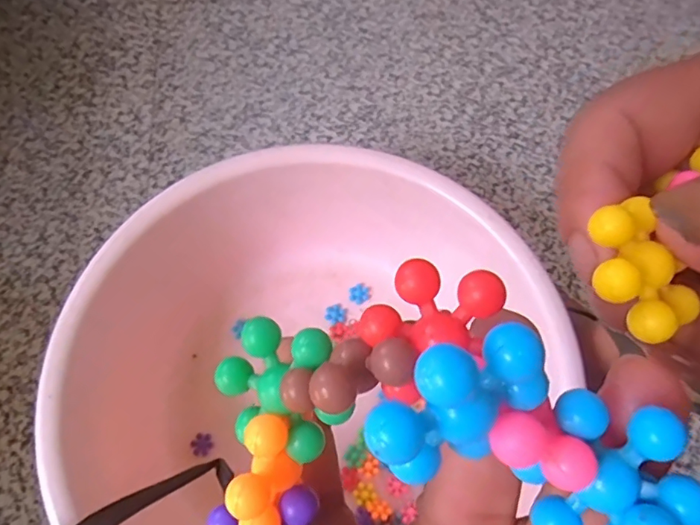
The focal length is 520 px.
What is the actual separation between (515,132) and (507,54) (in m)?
0.17

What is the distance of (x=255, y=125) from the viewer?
2.649ft

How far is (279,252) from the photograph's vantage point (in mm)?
682

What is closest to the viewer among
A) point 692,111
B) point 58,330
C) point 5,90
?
point 692,111

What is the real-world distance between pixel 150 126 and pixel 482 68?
54.5cm

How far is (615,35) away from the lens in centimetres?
92.6

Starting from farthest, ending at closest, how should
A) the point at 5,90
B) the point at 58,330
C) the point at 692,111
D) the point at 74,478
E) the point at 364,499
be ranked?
the point at 5,90
the point at 364,499
the point at 58,330
the point at 74,478
the point at 692,111

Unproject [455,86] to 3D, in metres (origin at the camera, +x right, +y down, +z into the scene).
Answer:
(0.172, -0.288, 0.853)

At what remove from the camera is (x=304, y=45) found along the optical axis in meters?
0.88

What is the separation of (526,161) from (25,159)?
75.2 cm

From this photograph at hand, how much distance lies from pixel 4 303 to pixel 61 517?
368 mm

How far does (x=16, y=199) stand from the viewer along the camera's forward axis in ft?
2.45

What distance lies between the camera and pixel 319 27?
2.941 ft

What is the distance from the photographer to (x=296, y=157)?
1.907ft

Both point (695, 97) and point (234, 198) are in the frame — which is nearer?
point (695, 97)

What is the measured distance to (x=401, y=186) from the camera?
0.59 meters

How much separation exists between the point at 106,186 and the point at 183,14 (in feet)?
1.16

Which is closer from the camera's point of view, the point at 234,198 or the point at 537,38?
the point at 234,198

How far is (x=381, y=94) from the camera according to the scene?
0.84 m

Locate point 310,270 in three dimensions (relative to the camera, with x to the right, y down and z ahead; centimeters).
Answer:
(-5.3, 1.1, 70.6)

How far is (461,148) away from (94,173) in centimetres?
55.1

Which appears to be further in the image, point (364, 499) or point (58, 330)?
point (364, 499)

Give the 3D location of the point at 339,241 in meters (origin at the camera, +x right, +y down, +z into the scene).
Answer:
(-0.013, -0.027, 0.676)
